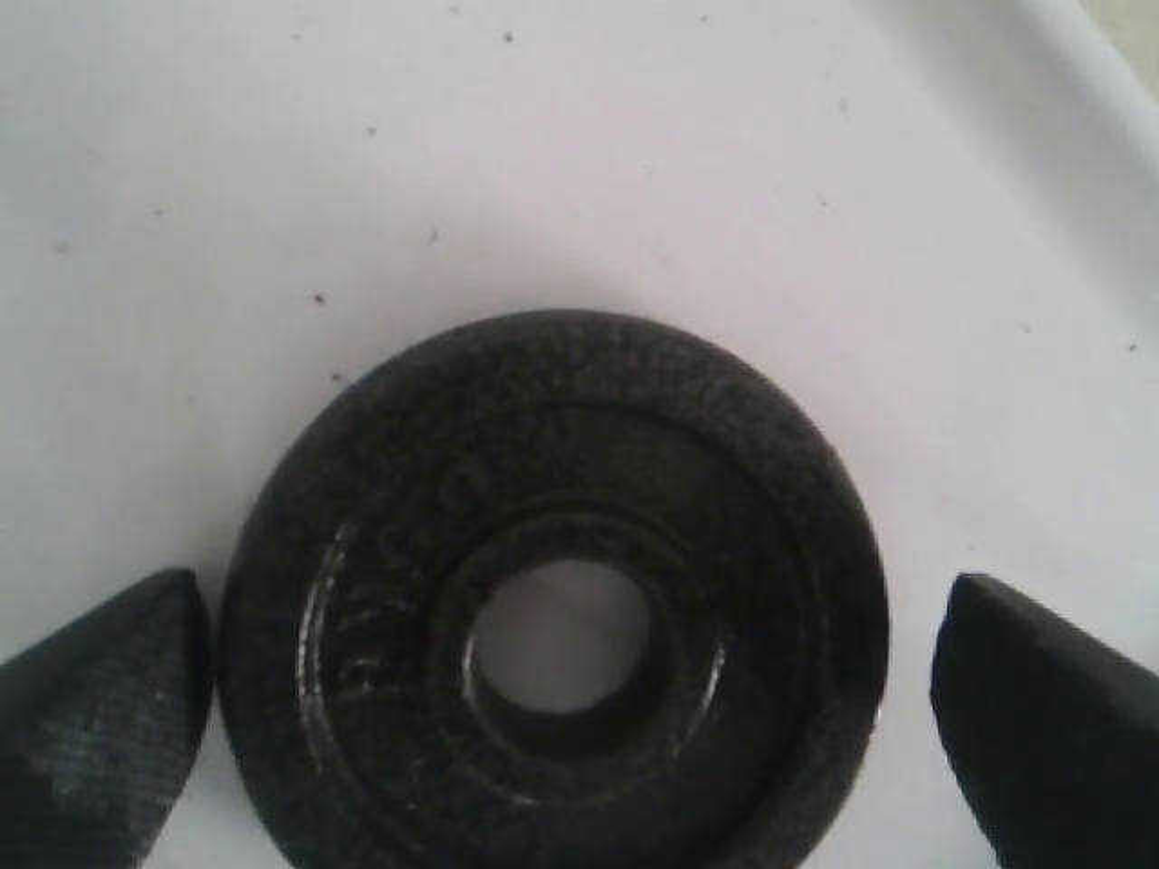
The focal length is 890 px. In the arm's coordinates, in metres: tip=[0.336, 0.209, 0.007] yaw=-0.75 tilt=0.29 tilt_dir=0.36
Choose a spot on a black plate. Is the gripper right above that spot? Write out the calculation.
Black plate: at (564, 600)
Spot straight below the gripper: (558, 598)
Offset right in the picture ≈ 0.001 m
Offset up in the picture ≈ 0.000 m
Picture right, in the arm's axes = (cos(yaw), sin(yaw)) = (cos(-0.75), sin(-0.75)) = (0.732, -0.682)
Picture up, in the arm's axes = (-sin(yaw), cos(yaw)) = (0.682, 0.732)
Move = offset right × picture right + offset up × picture up = 0.001 × (0.732, -0.682) + 0.000 × (0.682, 0.732) = (0.001, -0.001) m
New position = tip + move = (0.336, 0.209) + (0.001, -0.001) = (0.337, 0.208) m
Length of the move = √(0.001² + (-0.001)²) = 0.001 m
Lined up (within 0.02 m)? 0.001 < 0.02, so yes
